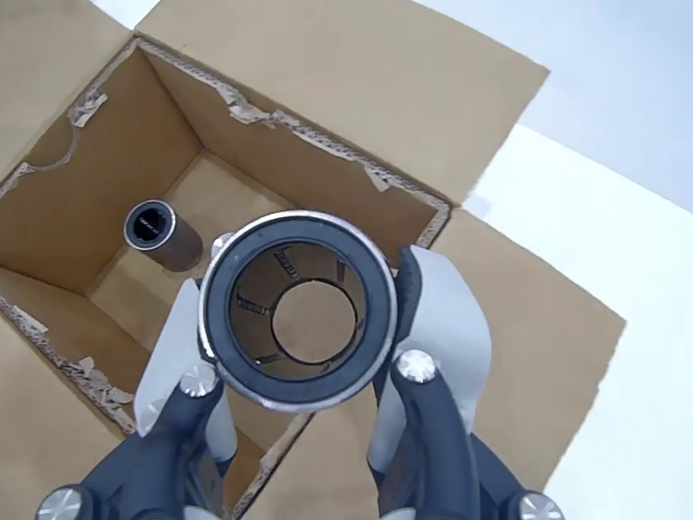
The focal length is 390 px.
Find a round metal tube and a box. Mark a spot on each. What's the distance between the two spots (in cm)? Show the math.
Round metal tube: pixel (174, 253), depth: about 37.7 cm
Box: pixel (276, 81), depth: about 28.1 cm
Difference in the image plane: about 16.0 cm
Depth difference = 37.7 - 28.1 = 9.6 cm
Total distance = sqrt(difference in the image plane^2 + depth difference^2) = sqrt(16.0^2 + 9.6^2) = 18.7 cm
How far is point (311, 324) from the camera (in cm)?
38.6
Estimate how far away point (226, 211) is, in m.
0.437
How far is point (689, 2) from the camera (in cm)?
115.8
